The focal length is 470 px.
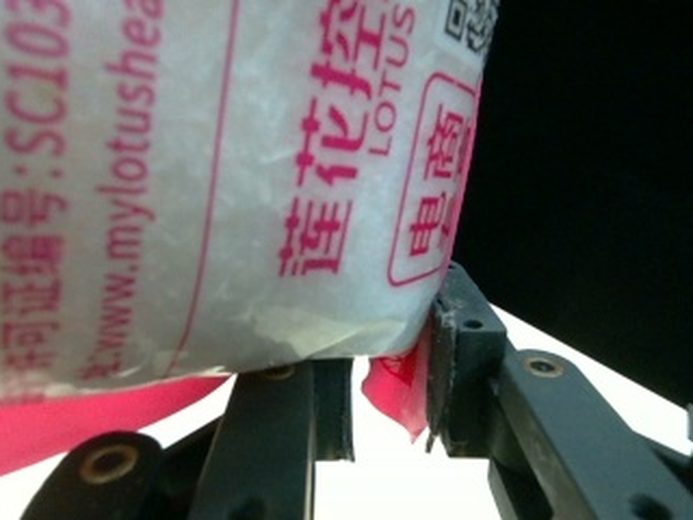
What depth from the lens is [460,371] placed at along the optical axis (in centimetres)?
7.7

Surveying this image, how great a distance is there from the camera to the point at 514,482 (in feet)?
0.240

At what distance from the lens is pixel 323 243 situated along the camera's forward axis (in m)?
0.063

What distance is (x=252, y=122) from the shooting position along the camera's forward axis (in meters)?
0.052

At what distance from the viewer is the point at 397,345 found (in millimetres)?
81

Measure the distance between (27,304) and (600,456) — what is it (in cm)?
6.7

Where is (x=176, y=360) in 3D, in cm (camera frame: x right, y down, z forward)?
(-2.3, 1.4, 6.3)

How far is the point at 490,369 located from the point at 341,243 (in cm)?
3.4

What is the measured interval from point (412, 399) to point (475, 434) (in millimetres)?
15

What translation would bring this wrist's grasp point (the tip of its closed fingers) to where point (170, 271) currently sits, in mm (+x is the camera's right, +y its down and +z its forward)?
(-29, -6, -59)

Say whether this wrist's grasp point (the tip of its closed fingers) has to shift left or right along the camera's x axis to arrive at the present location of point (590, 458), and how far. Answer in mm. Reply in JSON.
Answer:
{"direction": "right", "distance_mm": 20}

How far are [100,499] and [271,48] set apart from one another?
52mm

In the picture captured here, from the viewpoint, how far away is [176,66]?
0.046 metres

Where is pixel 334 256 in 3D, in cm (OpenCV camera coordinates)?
(-0.2, 0.0, 6.5)

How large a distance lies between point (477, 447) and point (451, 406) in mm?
10

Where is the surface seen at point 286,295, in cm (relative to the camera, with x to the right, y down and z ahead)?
(-0.8, 0.5, 6.5)

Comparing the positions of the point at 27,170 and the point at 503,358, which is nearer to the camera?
the point at 27,170

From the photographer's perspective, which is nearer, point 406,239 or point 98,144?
point 98,144

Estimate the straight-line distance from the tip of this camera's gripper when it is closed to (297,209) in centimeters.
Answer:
5.8

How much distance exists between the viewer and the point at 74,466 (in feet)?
0.183

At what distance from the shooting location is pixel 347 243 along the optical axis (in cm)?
6.5

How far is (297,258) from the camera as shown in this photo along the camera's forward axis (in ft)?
0.205

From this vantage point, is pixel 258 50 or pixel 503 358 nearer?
pixel 258 50
